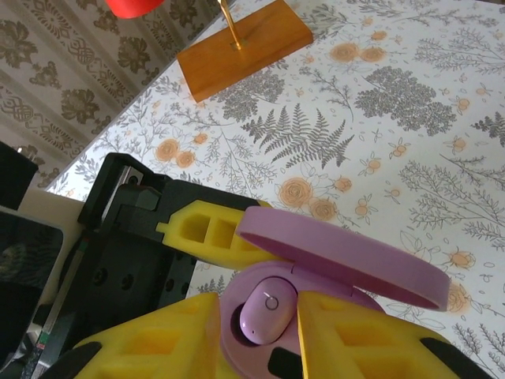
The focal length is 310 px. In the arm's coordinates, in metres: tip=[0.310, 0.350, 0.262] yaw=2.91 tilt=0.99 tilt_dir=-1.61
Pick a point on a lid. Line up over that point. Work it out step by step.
Lid: at (334, 252)
Where the gripper would land: (261, 308)
Error right in the image ≈ 0.026 m
Error up in the image ≈ 0.007 m
Image right, in the arm's axes = (cos(yaw), sin(yaw)) = (cos(2.91), sin(2.91)) = (-0.973, 0.230)
Image up, in the arm's axes = (-sin(yaw), cos(yaw)) = (-0.230, -0.973)
Move = error right × image right + error up × image up = 0.026 × (-0.973, 0.230) + 0.007 × (-0.230, -0.973) = (-0.027, -0.001) m
Target = tip + move = (0.310, 0.350) + (-0.027, -0.001) = (0.283, 0.349) m
Length of the move = √((-0.027)² + (-0.001)²) = 0.027 m
Lined up already (within 0.02 m)? 0.027 ≥ 0.02, so no
